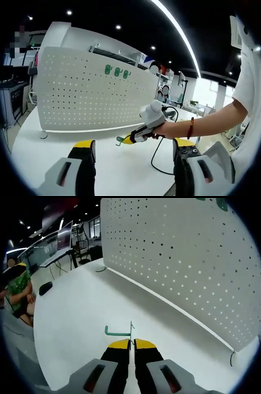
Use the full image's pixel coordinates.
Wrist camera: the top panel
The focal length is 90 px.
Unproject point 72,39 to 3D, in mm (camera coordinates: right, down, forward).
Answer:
(-1813, -1818, 1644)

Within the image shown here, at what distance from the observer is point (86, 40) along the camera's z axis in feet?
6.412

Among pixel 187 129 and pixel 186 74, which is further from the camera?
pixel 186 74

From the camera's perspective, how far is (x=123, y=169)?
0.731 feet

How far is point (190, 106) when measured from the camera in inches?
123.20

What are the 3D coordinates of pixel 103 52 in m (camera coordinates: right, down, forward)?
(-0.849, -1.362, 2.132)

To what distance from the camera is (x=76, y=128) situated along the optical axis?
1.104 feet

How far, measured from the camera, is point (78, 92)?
312 millimetres

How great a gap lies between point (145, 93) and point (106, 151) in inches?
16.55

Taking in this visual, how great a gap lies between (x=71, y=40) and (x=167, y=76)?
198.17 inches

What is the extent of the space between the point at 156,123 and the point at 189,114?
1.534 meters

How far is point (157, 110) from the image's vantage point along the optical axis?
9.68 inches

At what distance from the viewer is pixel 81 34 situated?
1769 mm

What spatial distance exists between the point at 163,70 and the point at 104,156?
5104mm

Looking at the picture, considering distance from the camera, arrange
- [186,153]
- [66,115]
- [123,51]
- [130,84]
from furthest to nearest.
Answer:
[123,51], [130,84], [66,115], [186,153]

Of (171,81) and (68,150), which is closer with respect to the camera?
(68,150)

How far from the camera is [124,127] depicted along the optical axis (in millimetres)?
535

